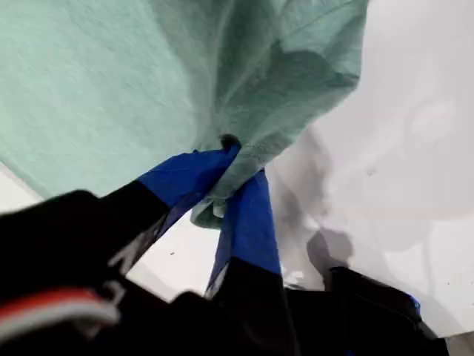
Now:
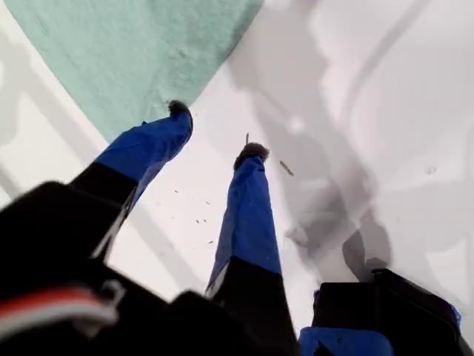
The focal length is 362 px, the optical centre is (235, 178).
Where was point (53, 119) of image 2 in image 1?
out of view
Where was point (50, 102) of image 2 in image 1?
out of view
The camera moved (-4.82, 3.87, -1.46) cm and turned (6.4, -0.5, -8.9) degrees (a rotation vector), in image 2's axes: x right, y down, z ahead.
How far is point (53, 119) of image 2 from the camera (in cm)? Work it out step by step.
Match in image 1: out of view, so can't triangulate
Estimated depth ≈ 36.4 cm
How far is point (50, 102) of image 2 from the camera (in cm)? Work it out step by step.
Match in image 1: out of view, so can't triangulate
Estimated depth ≈ 35.5 cm
